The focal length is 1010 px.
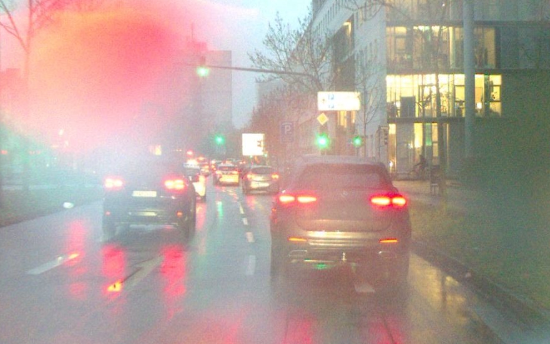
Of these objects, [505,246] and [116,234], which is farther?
[116,234]

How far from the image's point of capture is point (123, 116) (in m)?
20.8

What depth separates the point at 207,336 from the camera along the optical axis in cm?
916

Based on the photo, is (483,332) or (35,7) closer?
(483,332)

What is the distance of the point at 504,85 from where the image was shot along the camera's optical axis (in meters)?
75.3

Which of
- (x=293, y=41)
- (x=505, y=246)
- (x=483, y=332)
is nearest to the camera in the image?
(x=483, y=332)

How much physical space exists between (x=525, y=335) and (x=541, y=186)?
34637 mm

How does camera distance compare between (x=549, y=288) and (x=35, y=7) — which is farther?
(x=35, y=7)

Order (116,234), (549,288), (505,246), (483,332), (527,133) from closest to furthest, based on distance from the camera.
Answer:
(549,288) < (483,332) < (505,246) < (116,234) < (527,133)

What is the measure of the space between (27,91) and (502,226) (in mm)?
21558

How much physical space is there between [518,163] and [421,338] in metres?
34.1

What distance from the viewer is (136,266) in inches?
822

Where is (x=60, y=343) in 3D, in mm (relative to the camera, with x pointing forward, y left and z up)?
(8845, 1839, -1405)

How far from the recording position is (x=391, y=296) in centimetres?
1241

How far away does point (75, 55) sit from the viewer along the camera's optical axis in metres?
49.0

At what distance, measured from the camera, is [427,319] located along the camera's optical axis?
12325 millimetres

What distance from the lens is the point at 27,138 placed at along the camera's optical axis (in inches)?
1413

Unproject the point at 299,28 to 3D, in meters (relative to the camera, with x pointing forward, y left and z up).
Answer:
(46.17, -1.15, 6.28)

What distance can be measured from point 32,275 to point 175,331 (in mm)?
4955

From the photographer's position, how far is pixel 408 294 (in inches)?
484

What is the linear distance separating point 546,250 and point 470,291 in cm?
264

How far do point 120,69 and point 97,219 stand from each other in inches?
1137

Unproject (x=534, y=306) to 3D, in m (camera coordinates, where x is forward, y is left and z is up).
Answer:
(9.99, -2.60, -1.28)
